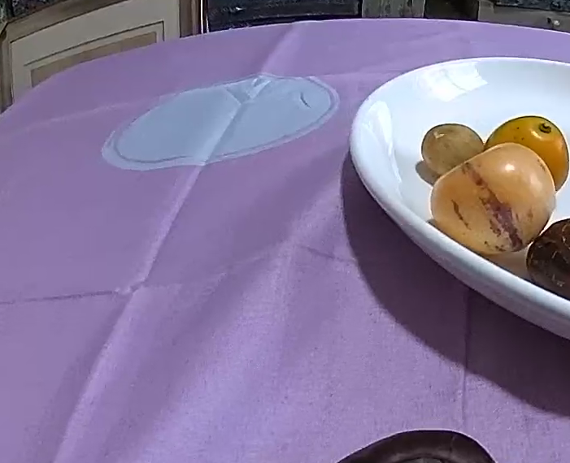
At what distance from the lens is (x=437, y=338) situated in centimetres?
15.6

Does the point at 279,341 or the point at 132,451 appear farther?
the point at 279,341

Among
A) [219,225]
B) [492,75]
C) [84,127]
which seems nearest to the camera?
[219,225]

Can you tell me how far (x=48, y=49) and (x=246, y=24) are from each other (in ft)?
1.775

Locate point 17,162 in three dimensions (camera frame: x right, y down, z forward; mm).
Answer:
(-221, -69, 368)

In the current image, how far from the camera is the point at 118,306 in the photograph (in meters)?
0.196

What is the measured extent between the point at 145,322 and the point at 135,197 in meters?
0.103

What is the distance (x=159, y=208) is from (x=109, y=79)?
0.326m

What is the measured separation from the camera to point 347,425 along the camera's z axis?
13.4cm

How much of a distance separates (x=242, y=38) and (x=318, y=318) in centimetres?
46.0

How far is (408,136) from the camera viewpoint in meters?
0.235

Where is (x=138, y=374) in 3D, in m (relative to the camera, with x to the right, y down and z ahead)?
(-0.052, 0.046, 0.163)

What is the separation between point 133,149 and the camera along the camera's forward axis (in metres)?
0.326

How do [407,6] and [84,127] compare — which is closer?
[84,127]

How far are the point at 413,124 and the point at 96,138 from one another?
240mm

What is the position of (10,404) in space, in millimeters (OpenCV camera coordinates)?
(-109, 56, 163)

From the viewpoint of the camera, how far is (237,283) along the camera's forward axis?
194mm

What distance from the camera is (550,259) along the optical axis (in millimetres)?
144

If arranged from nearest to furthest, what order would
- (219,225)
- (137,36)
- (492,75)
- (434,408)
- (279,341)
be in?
(434,408), (279,341), (219,225), (492,75), (137,36)

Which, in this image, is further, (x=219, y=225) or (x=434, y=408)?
(x=219, y=225)

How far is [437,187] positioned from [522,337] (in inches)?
2.33

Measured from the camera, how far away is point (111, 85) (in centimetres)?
48.2

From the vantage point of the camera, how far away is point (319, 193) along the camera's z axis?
0.239m
